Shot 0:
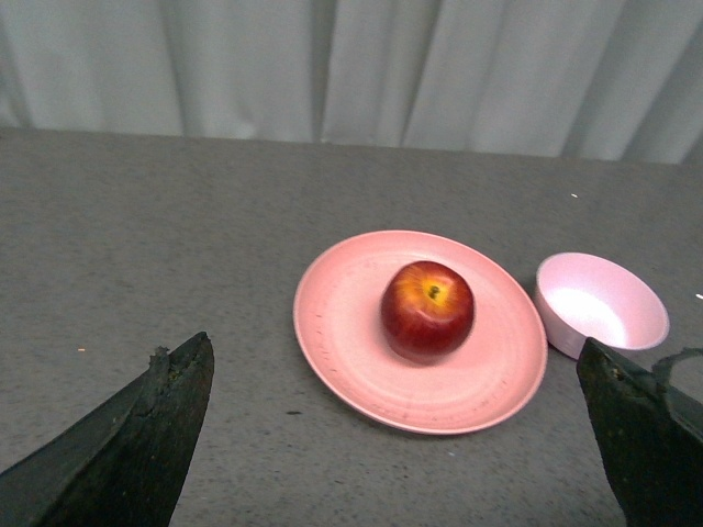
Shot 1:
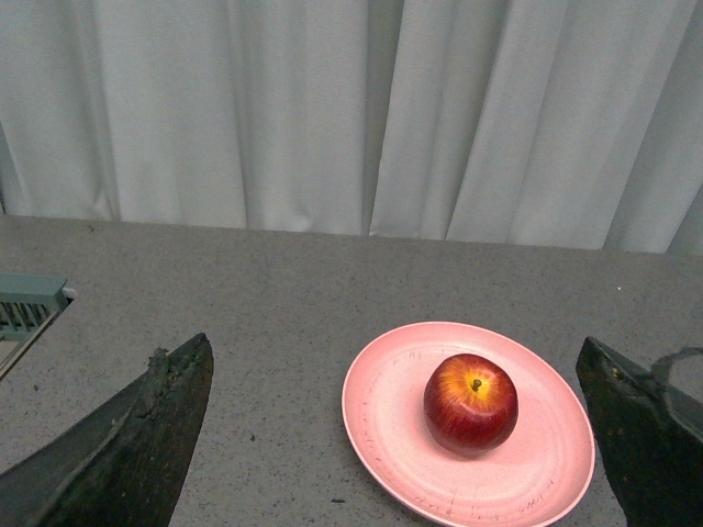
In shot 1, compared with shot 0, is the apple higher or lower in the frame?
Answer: Lower.
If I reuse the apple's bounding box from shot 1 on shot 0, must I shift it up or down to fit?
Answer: Up.
